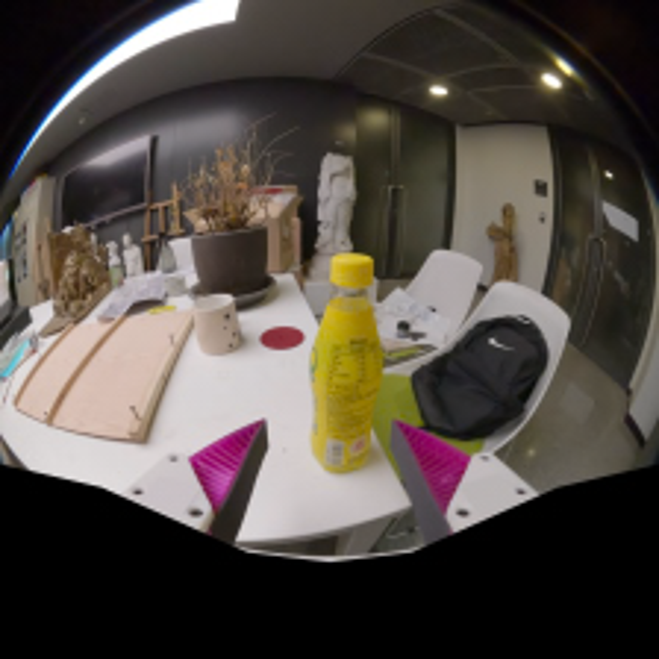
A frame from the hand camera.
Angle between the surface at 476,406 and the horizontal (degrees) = 43°
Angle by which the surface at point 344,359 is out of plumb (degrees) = 16°
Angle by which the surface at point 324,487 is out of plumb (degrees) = 90°
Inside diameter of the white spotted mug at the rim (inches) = 3.2 inches
